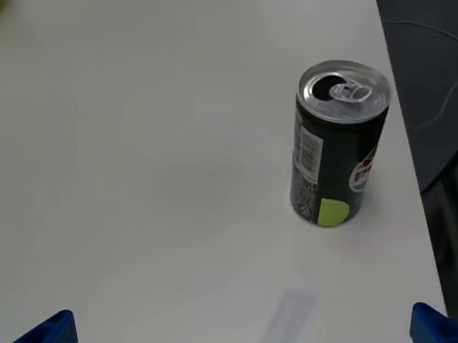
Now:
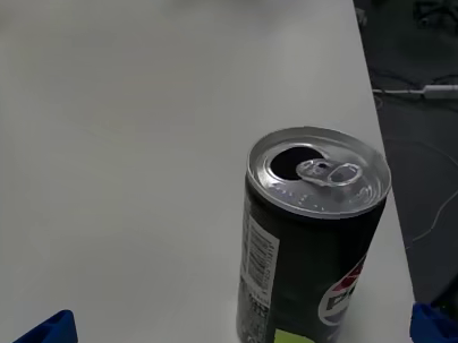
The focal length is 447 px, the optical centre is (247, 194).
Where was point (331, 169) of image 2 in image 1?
[352, 90]
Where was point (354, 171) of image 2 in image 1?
[367, 90]
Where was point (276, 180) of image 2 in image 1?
[317, 101]
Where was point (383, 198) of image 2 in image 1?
[387, 106]
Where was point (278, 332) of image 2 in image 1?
[323, 200]
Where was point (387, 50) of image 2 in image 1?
out of view
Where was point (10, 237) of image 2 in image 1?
[114, 159]
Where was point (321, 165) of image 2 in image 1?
[345, 88]
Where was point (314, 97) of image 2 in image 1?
[326, 13]
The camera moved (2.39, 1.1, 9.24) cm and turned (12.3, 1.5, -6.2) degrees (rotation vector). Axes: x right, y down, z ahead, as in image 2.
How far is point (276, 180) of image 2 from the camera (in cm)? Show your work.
In image 1: (317, 101)
Lens distortion: small
With the camera's turn undone = (317, 101) rotated by (-12.3, -1.5, 6.2) degrees = (308, 205)
Shift in x = 308 − 276 = 32 px
Pixels from centre = 308 − 247 = 61 px
Depth = (focal length × move right − pixels from centre × move ahead) / shift = (447 × 2.39 − 61 × 9.24) / 32 = (1068.33 − 563.64) / 32 = 504.69 / 32 = 15.8 cm
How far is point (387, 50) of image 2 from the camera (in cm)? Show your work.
In image 1: out of view, so can't triangulate
Depth by eye ≈ 245.9 cm
